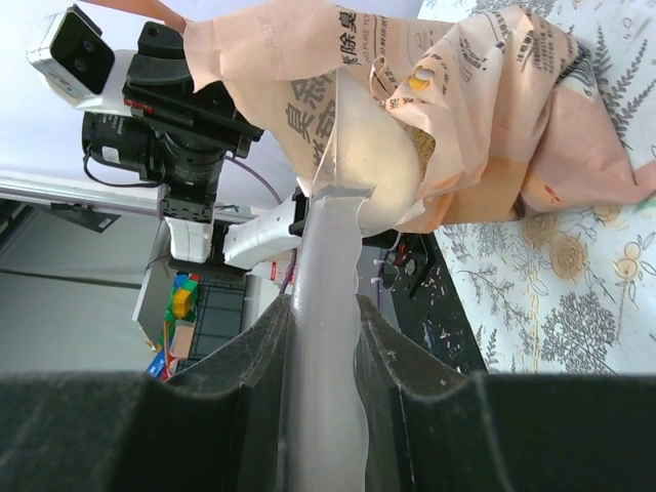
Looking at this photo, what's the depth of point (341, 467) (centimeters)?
9.7 cm
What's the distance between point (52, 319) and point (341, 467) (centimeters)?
341.3 cm
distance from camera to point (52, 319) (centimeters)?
284.7 cm
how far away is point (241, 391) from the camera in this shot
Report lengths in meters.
0.062 m
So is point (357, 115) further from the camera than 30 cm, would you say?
No
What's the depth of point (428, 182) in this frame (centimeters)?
19.6 cm
